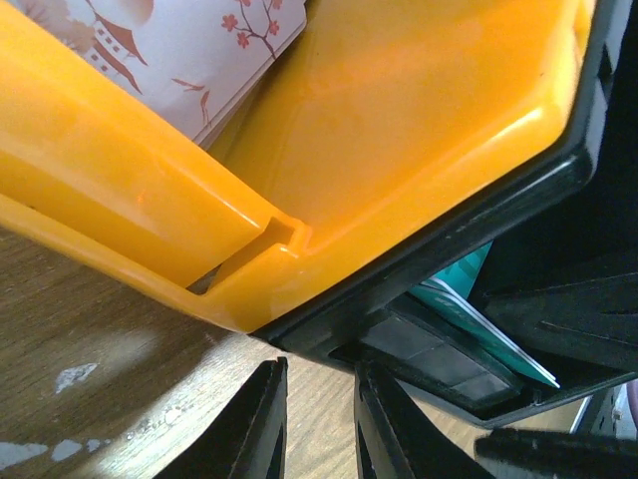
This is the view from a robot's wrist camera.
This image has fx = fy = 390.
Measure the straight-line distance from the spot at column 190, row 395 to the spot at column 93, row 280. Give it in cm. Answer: 3.9 cm.
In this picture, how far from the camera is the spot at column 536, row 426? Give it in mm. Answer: 269 mm.
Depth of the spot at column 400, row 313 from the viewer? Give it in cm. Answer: 8.4 cm.
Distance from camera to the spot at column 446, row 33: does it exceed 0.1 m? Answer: Nope.
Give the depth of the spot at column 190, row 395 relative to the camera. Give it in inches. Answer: 4.0 in.
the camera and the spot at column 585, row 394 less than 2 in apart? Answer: Nope.
